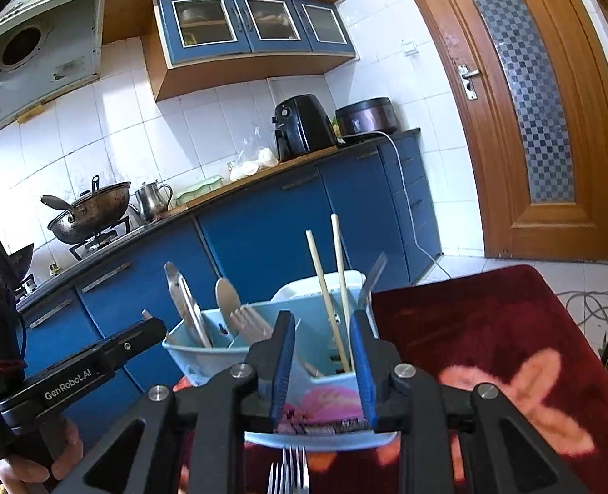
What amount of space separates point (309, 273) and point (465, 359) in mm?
722

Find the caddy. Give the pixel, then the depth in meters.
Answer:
(211,360), 0.203 meters

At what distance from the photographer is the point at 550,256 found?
1012 millimetres

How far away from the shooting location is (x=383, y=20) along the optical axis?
1.13 meters

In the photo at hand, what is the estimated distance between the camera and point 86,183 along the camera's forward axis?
87.5 cm

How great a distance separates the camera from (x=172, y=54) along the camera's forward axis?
30.39 inches

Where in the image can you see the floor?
[592,301]

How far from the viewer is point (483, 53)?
844 millimetres

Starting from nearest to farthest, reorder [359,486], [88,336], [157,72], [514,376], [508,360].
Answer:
[359,486] → [514,376] → [508,360] → [88,336] → [157,72]

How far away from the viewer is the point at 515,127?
91.8cm

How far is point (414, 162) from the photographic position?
1352mm

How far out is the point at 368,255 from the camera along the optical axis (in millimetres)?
1145

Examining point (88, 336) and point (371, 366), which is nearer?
point (371, 366)

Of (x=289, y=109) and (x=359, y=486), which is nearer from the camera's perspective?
(x=359, y=486)

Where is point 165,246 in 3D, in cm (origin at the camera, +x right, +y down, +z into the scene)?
(-36.1, -0.1, 66.2)

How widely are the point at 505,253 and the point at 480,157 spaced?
546 millimetres

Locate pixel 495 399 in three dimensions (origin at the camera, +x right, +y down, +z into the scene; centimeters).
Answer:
(5.6, 4.6, 5.9)

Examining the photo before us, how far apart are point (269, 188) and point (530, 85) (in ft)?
4.05

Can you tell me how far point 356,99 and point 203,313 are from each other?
65.75 inches
